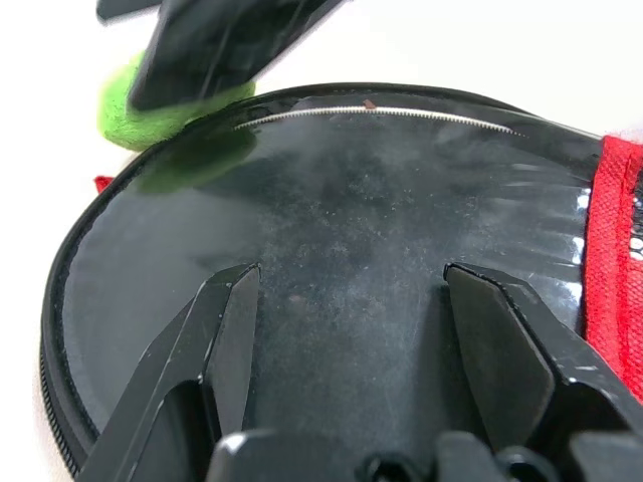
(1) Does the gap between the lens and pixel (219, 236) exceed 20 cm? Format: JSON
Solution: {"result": false}
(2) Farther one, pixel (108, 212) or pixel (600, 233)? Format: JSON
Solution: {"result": "pixel (108, 212)"}
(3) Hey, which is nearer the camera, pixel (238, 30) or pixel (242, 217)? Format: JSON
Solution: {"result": "pixel (238, 30)"}
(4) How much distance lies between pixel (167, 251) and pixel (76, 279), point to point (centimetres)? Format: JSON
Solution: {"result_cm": 2.7}
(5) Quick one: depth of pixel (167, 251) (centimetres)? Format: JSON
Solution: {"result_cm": 12.6}
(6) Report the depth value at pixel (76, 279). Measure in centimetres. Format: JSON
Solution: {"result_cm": 11.8}
